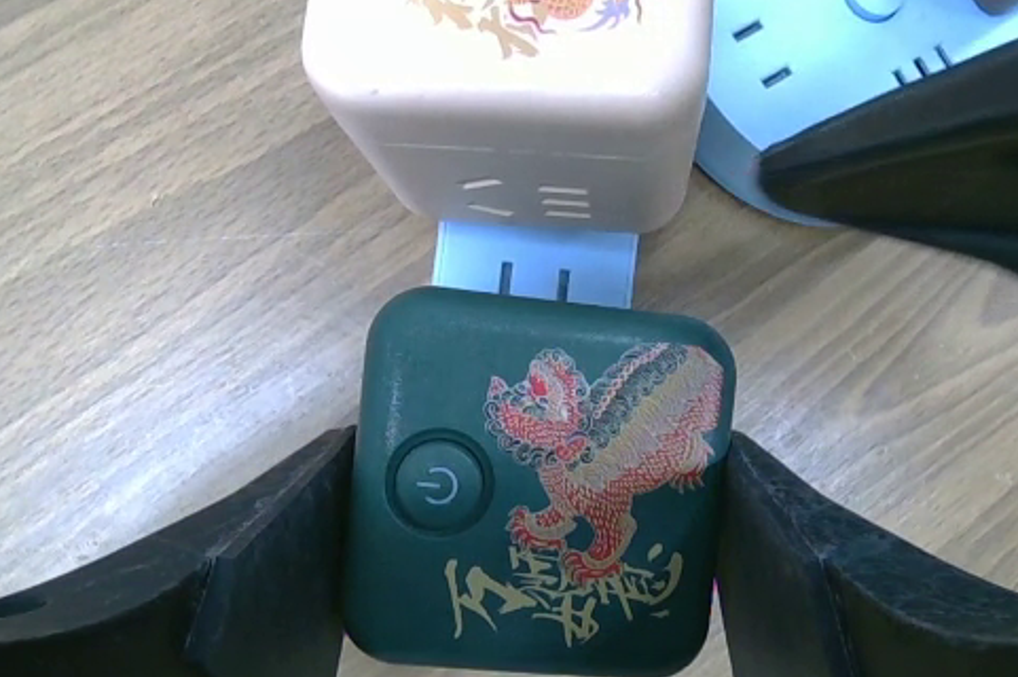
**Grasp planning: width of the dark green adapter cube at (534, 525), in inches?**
2.1

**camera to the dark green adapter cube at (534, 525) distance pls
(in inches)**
4.8

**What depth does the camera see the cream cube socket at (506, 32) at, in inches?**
4.3

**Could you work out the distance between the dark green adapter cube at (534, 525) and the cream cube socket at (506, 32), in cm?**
6.9

